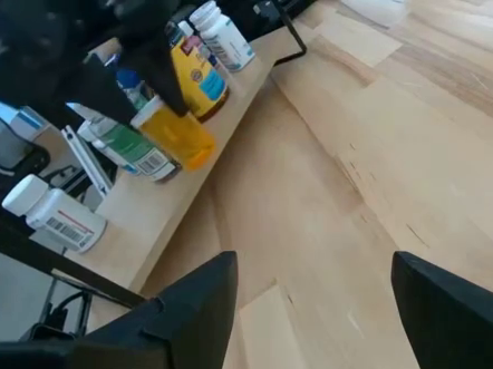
Input: In which direction, left or right, would the round white cap at <31, 188> travel across the frame if it were taken away from the middle?
(A) left (B) right
Output: A
Input: If the white bottle at <56, 215> must leave the photo by the nearest side, which way does it travel, right or left?
(A) right (B) left
Output: B
Input: If this photo were placed immediately to the left of another photo, would the white bottle at <56, 215> be closer to the join than to this photo's outer edge?
(A) yes (B) no
Output: B
